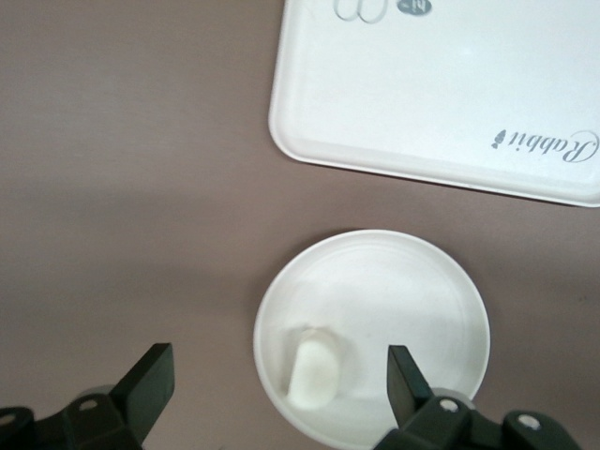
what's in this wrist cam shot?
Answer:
A brownish tabletop with a round white plate holding a small white object, a white board or tray with printed lettering, and two black gripper fingers at the bottom edge.
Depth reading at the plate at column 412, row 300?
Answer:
32.1 centimetres.
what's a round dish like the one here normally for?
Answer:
Serving or holding food
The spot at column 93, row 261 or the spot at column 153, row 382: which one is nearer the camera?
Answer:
The spot at column 153, row 382.
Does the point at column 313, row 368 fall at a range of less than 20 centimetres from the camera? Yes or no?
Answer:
No.
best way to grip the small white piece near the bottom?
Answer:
Gently, across its narrow sides
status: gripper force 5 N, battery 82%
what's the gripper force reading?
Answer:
5 N
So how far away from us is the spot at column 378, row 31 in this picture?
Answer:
29.6 centimetres.
